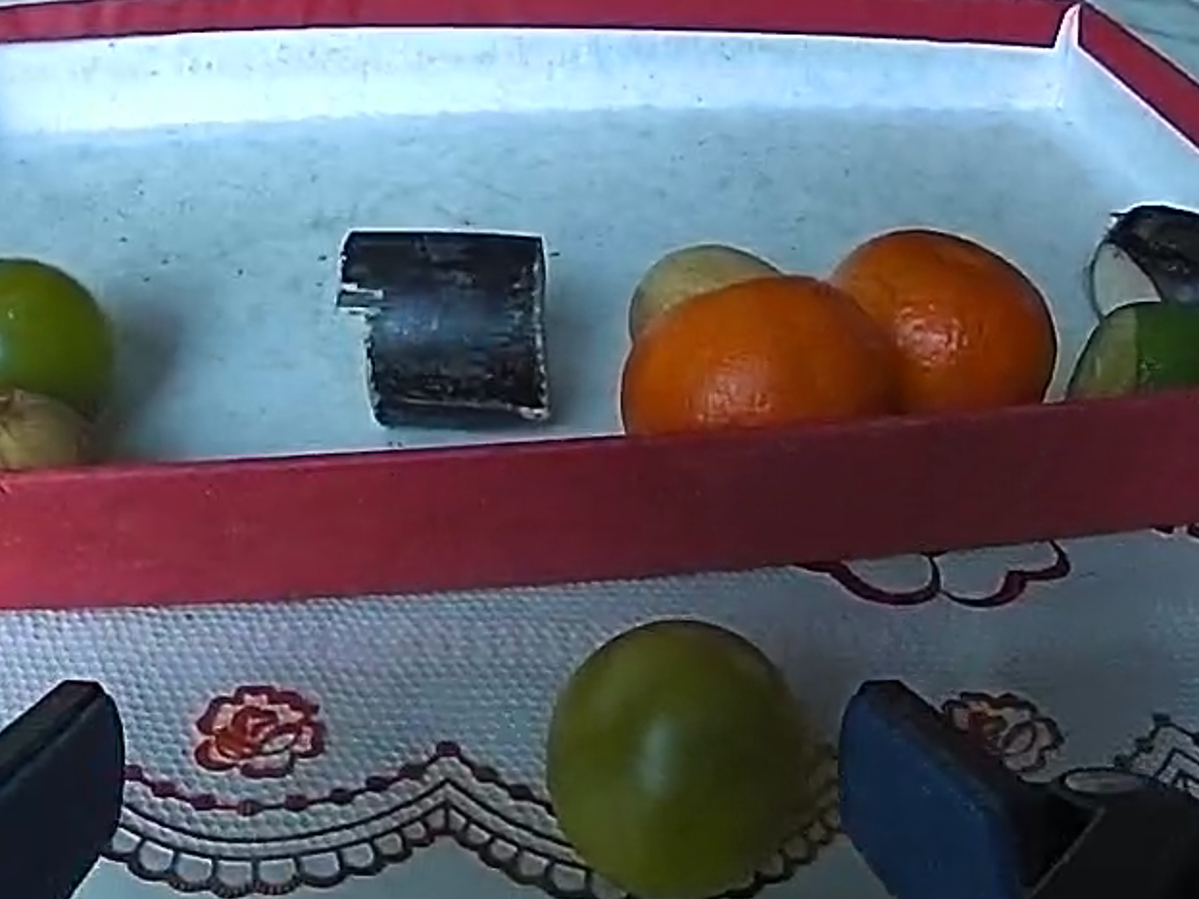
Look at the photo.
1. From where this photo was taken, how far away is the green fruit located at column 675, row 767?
16 cm
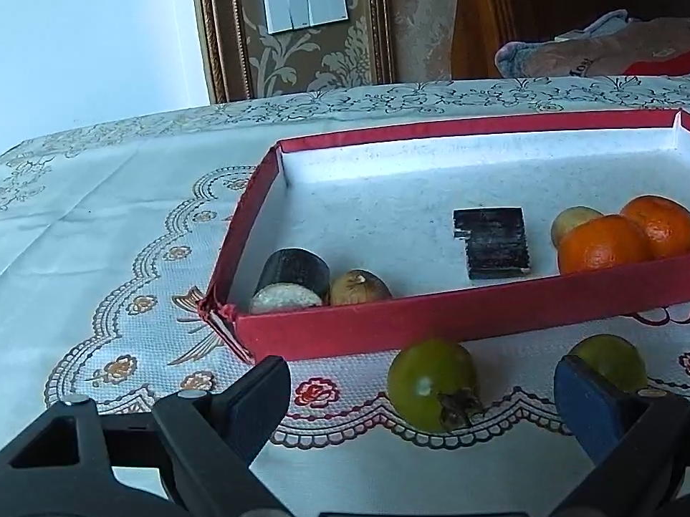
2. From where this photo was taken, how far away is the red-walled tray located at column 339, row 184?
36 cm
